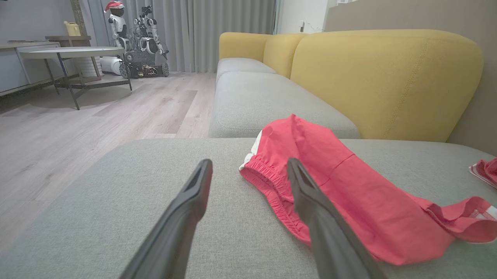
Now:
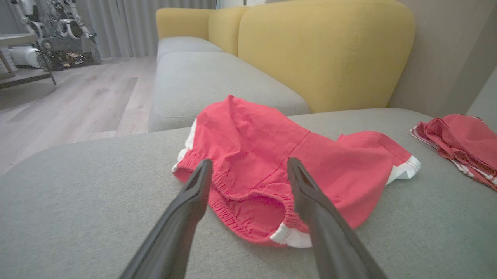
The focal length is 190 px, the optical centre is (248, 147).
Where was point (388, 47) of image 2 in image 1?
[451, 82]
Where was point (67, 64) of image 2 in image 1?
[142, 74]
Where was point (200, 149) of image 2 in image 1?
[264, 155]
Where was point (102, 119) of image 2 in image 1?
[165, 122]
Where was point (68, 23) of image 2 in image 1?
[147, 40]
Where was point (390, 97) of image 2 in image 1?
[450, 132]
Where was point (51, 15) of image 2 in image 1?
[135, 33]
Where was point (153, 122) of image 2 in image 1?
[214, 130]
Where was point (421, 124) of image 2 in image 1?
[481, 162]
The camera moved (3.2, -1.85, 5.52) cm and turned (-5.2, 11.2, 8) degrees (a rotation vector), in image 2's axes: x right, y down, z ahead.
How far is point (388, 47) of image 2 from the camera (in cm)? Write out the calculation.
Same point in image 1: (451, 82)
Lens distortion: too large to triangulate
Depth ≈ 59.4 cm
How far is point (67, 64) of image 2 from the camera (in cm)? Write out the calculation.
Same point in image 1: (142, 74)
Lens distortion: too large to triangulate
Depth ≈ 230.6 cm
